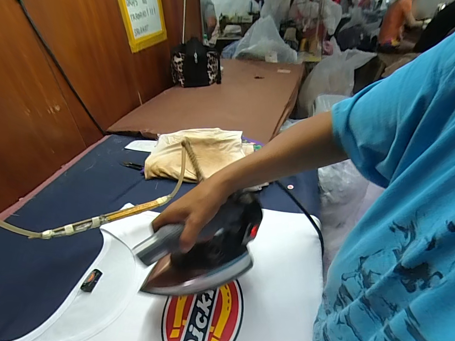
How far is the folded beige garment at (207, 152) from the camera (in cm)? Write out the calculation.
Opposite edges: (145, 159), (246, 154)
Physical span ≈ 32.6 cm
Span in pixels = √((246 − 145)² + (159 − 154)²) = 101 px
Focal length ≈ 240 px
Depth = focal length × physical span ÷ span in pixels = 240 × 32.6 ÷ 101 = 77.5 cm
